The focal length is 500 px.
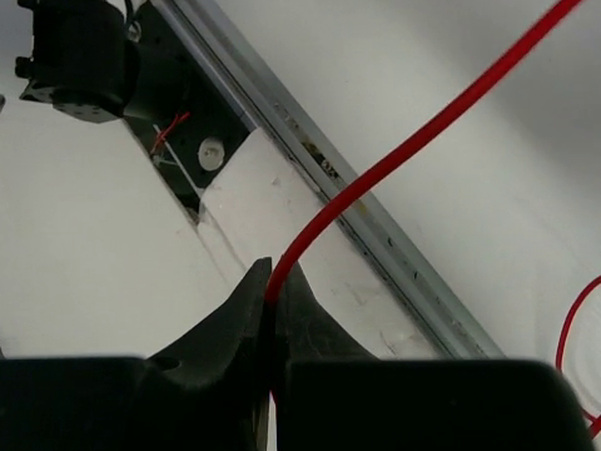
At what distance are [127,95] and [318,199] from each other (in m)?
0.17

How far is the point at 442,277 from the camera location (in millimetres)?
312

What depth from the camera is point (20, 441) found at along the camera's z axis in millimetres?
30

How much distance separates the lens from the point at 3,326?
66.3 cm

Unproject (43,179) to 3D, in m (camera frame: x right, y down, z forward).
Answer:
(-0.316, -0.056, 0.600)

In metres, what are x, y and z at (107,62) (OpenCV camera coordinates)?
(-0.138, -0.117, 0.345)

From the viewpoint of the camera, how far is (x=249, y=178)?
15.85 inches

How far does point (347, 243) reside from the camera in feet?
1.15

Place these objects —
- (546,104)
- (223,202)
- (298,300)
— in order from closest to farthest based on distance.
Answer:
1. (298,300)
2. (546,104)
3. (223,202)

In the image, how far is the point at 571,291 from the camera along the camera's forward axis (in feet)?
0.89

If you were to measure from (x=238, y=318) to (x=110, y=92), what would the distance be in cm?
30.6

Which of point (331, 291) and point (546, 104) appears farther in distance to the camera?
point (331, 291)

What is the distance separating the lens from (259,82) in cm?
39.8

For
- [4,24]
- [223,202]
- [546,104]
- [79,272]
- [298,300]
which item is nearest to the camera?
[298,300]

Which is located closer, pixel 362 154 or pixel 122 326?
pixel 362 154

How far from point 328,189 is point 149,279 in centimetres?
22.1

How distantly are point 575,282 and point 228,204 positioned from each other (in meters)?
0.26

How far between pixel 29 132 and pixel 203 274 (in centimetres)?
35.6

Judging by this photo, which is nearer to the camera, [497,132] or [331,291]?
[497,132]

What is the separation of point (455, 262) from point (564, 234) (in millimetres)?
63

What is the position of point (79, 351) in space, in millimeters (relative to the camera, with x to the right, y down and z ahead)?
(-247, 141, 555)

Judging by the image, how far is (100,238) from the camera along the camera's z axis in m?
0.53

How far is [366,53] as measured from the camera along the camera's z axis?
1.119ft
